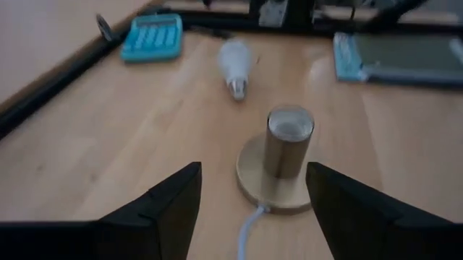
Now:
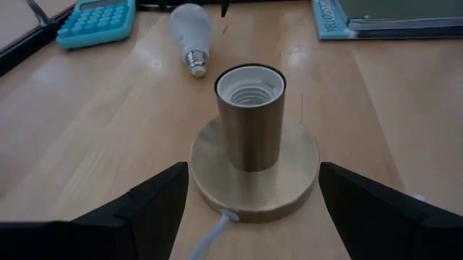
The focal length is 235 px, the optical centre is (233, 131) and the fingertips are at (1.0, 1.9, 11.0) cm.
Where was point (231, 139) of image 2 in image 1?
[269, 156]
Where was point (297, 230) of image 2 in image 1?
[309, 224]
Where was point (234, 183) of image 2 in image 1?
[266, 184]
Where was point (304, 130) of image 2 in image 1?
[318, 150]
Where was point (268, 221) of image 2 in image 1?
[289, 214]
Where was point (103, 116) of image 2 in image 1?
[163, 124]
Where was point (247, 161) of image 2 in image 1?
[278, 171]
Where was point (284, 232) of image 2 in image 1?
[300, 224]
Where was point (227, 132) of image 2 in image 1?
[267, 150]
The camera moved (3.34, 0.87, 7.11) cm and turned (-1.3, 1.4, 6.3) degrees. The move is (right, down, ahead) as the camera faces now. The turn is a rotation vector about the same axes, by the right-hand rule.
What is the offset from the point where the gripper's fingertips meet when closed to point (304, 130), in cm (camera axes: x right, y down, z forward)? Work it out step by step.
Same point in image 1: (318, 150)
Lens distortion: small
Without the rotation = (318, 150) rotated by (1.3, -1.4, -6.3) degrees = (313, 135)
Disparity in x = 313 - 304 = 9 px, too small to triangulate
Depth by eye ≈ 20.2 cm
Right of the camera = (x - centre x) · depth / focal length = (304 - 233) · 20.2 / 235 = 6.1 cm
Down from the camera = (y - centre y) · depth / focal length = (130 - 131) · 20.2 / 235 = -0.1 cm
Offset = (right, down, depth) - fingertips = (6.1, -0.1, 20.2) - (1.0, 1.9, 11.0) = (5.1, -2.0, 9.2) cm
Would closing now pinch that exact spot? no
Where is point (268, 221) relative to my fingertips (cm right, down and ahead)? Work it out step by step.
Same point in image 1: (289, 214)
Lens distortion: small
Without the rotation = (289, 214) rotated by (1.3, -1.4, -6.3) degrees = (291, 201)
Disparity in x = 291 - 268 = 23 px
Pixels from centre = 291 - 233 = 58 px
Depth = (focal length · move right - pixels from centre · move ahead) / disparity = (235 · 3.34 - 58 · 7.11) / 23 = (784.9 - 412.38) / 23 = 372.52 / 23 = 16.2 cm
Right of the camera = (x - centre x) · depth / focal length = (268 - 233) · 16.2 / 235 = 2.4 cm
Down from the camera = (y - centre y) · depth / focal length = (221 - 131) · 16.2 / 235 = 6.2 cm
Offset = (right, down, depth) - fingertips = (2.4, 6.2, 16.2) - (1.0, 1.9, 11.0) = (1.4, 4.3, 5.2) cm
Would closing now pinch that exact spot? no
